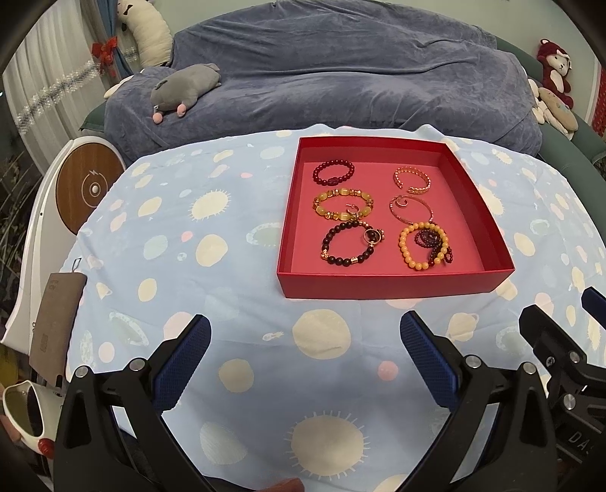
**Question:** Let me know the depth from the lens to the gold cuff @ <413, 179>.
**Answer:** 32.2 cm

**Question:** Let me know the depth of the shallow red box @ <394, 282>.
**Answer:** 18.7 cm

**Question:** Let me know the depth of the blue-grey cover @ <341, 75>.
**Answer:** 85.1 cm

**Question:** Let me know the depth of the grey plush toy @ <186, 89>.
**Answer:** 76.6 cm

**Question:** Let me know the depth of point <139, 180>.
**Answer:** 41.9 cm

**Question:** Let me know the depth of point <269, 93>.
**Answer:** 79.8 cm

